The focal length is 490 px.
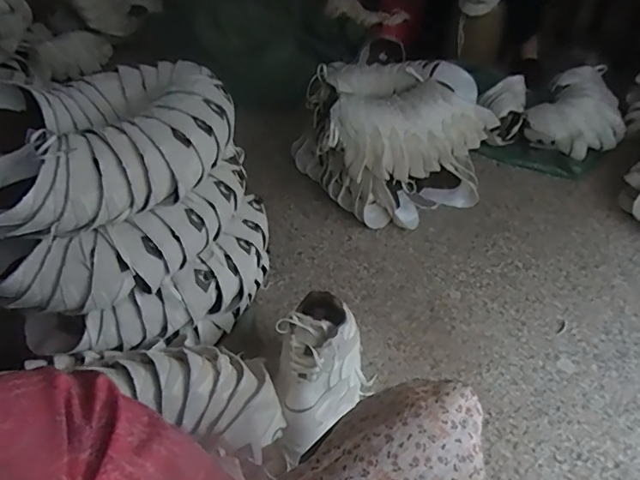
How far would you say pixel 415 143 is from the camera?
1216mm

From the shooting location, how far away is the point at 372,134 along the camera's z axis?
117.4 cm

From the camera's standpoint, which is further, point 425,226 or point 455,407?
point 425,226

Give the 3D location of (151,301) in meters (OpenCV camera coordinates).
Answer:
(-0.286, 0.104, 0.831)

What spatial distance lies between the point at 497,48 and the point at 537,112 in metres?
0.527

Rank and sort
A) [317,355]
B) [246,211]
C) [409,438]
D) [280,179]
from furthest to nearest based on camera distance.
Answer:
[280,179]
[246,211]
[317,355]
[409,438]

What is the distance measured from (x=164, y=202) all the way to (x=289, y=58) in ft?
3.329

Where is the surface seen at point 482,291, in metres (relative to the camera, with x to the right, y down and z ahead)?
(0.366, 0.115, 1.104)

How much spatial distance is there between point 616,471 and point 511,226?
2.021ft

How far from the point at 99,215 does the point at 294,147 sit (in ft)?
2.646

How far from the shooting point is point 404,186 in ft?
4.469

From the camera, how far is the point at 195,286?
0.860m

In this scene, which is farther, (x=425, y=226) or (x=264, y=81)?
(x=264, y=81)

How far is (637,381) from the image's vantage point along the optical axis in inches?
37.11

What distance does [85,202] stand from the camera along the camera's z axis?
690 millimetres

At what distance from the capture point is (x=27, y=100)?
0.799 metres

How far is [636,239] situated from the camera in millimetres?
1240

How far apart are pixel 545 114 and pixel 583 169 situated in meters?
0.197

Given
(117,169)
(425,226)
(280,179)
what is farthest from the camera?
(280,179)

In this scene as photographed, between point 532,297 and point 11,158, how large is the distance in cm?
103.2

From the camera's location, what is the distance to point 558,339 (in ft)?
3.318

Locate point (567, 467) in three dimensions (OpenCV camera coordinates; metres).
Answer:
(0.415, 0.382, 0.822)

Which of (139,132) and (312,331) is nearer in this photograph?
(139,132)
